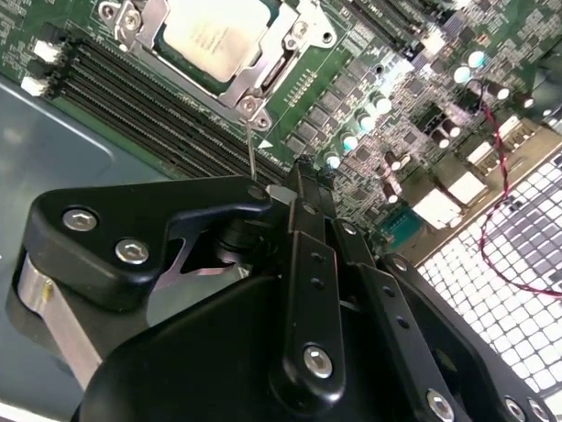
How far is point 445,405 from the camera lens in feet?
0.21

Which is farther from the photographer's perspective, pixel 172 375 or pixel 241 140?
pixel 241 140

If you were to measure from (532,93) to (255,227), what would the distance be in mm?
179

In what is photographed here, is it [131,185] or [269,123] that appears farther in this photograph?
[269,123]

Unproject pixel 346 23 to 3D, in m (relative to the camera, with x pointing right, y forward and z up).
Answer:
(0.032, 0.178, 0.093)

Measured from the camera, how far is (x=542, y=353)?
0.441ft

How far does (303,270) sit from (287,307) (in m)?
0.01

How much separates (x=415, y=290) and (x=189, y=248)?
66 mm

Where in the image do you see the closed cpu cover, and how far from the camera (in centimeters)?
(194, 79), 19.0 centimeters

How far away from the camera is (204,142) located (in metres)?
0.21

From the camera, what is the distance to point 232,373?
6.1 cm

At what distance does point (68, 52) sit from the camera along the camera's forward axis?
178 millimetres

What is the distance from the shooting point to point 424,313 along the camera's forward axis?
101mm

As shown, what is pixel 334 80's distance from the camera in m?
0.19

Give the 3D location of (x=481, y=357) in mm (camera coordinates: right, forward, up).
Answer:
(48, 87, -35)

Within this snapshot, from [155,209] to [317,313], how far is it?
44 mm

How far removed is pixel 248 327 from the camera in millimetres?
72
